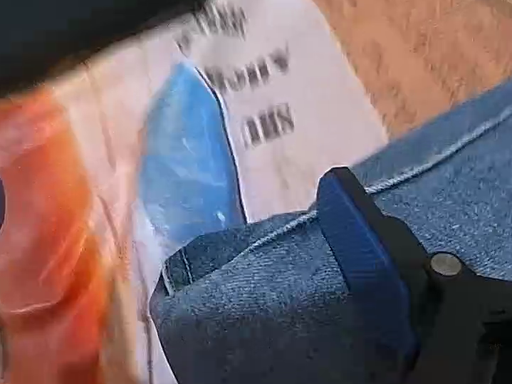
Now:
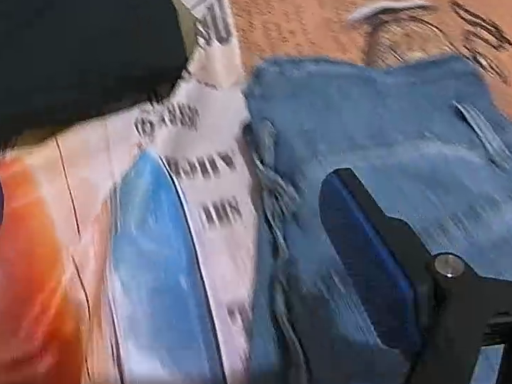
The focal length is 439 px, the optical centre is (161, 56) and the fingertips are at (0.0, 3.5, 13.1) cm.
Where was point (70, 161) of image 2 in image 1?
[102, 86]
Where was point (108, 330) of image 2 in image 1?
[134, 275]
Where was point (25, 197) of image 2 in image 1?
[52, 132]
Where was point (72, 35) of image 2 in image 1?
out of view
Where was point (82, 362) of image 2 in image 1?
[108, 313]
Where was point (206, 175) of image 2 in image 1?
[254, 83]
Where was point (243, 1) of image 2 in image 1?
out of view
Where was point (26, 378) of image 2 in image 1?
[45, 329]
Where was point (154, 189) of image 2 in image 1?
[191, 108]
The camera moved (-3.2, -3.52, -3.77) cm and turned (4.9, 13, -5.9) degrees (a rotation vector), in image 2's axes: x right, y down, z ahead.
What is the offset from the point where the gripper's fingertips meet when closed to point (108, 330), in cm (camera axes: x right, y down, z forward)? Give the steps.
Same point in image 1: (134, 275)
Lens distortion: large, but it mostly cancels out here
Corrected for the turn = (134, 275) rotated by (-4.9, -13, 5.9) degrees = (0, 327)
Disparity in x = 0 - 108 = -108 px
Pixels from centre = 0 - 161 = -161 px
Depth = (focal length · move right - pixels from centre · move ahead) / disparity = (439 · (-3.2) - (-161) · (-3.77)) / (-108) = (-1404.8 - 606.97) / (-108) = -2011.77 / (-108) = 18.6 cm
Right of the camera ≈ -2.6 cm
Down from the camera ≈ 13.6 cm
Offset = (right, down, depth) - fingertips = (-2.6, 13.6, 18.6) - (0.0, 3.5, 13.1) = (-2.6, 10.1, 5.5) cm
Between the fingers? no
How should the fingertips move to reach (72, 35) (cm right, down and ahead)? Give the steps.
Same point in image 1: out of view, so can't triangulate
Depth ≈ 30.5 cm
Right of the camera = (x - centre x) · depth / focal length = (72 - 161) · 30.5 / 439 = -6.2 cm
Down from the camera = (y - centre y) · depth / focal length = (35 - 56) · 30.5 / 439 = -1.5 cm
Offset = (right, down, depth) - fingertips = (-6.2, -1.5, 30.5) - (0.0, 3.5, 13.1) = (-6.2, -5.0, 17.4) cm
Between the fingers? no
